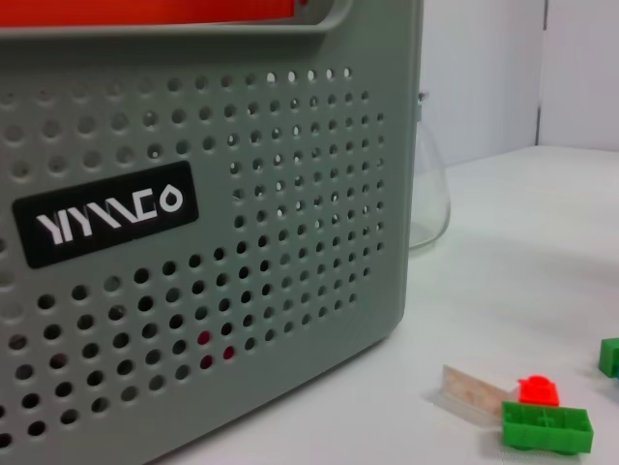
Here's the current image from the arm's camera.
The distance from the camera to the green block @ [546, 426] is 0.222 metres.
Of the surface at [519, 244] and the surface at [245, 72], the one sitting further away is the surface at [519, 244].
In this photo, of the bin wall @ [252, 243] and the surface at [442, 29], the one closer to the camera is the bin wall @ [252, 243].
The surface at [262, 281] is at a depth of 0.235 metres.
